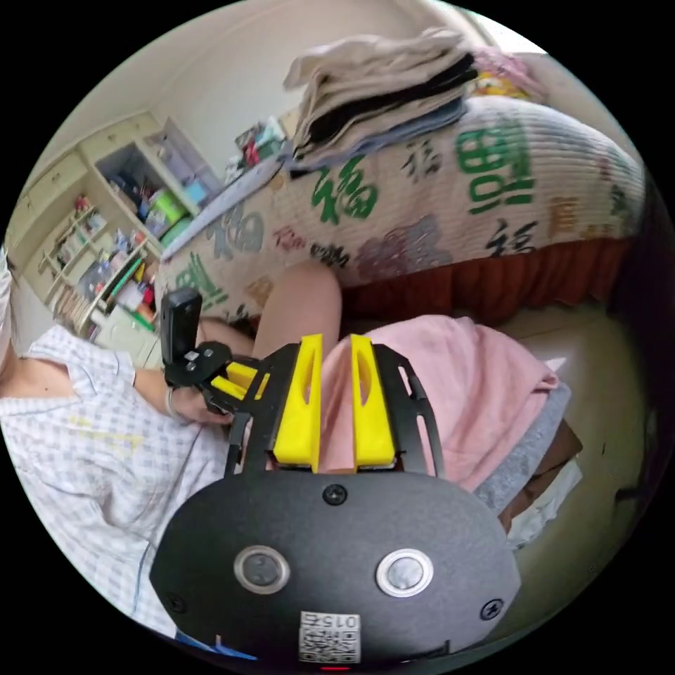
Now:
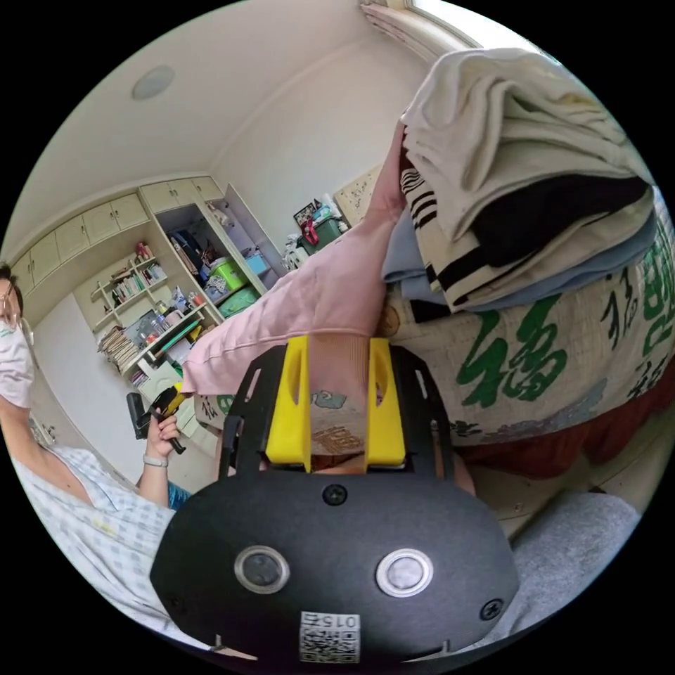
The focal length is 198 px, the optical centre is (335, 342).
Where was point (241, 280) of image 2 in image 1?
[180, 210]
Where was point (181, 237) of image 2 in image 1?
[119, 178]
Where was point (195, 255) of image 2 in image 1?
[133, 193]
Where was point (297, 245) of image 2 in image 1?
[238, 167]
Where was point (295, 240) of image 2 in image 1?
[236, 163]
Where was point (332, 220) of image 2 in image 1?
[274, 142]
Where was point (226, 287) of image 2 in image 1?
[166, 220]
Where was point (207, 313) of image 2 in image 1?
[149, 249]
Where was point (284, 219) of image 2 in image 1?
[225, 144]
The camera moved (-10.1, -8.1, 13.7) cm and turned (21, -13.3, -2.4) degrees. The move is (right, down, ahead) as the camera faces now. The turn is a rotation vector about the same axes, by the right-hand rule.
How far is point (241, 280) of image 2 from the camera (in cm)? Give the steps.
Same point in image 1: (180, 210)
Lens distortion: too large to triangulate
Depth by eye ≈ 221.0 cm
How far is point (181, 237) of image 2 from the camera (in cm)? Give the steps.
Same point in image 1: (119, 178)
Lens distortion: too large to triangulate
Depth by eye ≈ 168.1 cm
